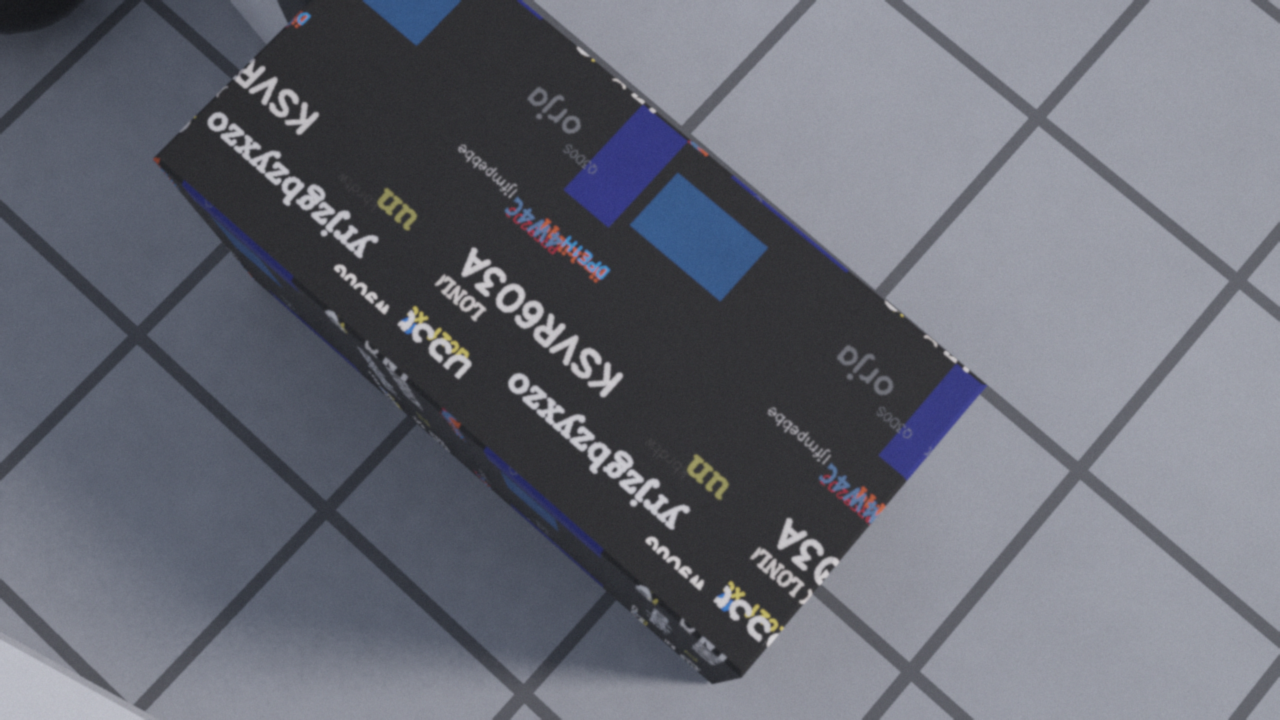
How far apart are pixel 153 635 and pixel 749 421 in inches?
5.54

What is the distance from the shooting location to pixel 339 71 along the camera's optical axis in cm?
26.2

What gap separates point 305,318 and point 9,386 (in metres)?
0.069

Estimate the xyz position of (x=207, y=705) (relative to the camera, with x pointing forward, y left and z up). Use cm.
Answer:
(31.2, 8.7, -6.9)

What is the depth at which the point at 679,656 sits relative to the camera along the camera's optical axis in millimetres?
316

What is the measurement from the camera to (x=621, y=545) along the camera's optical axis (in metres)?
0.245

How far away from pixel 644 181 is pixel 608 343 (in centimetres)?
2.8

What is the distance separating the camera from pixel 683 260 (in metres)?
0.255

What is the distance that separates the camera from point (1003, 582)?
32.0 cm

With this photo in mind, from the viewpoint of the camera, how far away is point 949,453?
32.6 centimetres

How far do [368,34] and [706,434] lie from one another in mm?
89

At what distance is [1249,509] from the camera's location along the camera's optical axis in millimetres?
324

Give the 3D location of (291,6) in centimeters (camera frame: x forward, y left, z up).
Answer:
(28.1, 6.3, 6.4)

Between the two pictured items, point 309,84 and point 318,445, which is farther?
point 318,445

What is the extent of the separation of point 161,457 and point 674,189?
132 millimetres

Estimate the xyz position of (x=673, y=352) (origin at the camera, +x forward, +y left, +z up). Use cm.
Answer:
(25.2, -0.5, 0.1)

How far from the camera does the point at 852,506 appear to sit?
0.811ft

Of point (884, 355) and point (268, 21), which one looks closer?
point (884, 355)

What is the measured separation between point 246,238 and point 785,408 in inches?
3.64

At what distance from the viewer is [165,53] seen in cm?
34.2

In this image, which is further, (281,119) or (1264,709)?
(1264,709)
